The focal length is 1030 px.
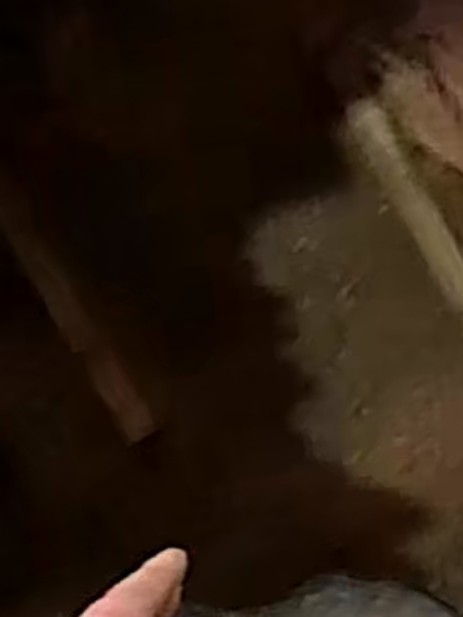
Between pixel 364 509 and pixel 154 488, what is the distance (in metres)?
0.309

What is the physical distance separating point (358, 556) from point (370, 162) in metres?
0.579

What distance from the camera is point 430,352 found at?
1474 mm

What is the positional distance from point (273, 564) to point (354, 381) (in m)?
0.292

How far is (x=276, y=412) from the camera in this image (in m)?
1.514

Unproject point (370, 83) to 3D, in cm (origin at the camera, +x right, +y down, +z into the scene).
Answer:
(20.7, -33.1, 154.4)

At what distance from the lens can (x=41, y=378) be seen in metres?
1.511

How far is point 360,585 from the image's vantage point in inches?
39.19

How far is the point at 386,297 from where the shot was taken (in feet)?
4.934

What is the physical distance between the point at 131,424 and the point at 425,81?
0.650 metres

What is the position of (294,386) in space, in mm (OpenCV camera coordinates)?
(93, 115, 1516)

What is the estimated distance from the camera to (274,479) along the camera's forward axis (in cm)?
150.1

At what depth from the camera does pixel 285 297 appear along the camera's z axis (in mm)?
1543

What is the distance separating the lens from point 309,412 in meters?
1.505

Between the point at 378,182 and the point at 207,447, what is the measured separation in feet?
1.523

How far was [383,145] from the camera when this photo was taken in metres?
1.531

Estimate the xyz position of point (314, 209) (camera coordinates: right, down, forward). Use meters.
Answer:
(0.125, -0.146, 1.551)

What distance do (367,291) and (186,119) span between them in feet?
1.245
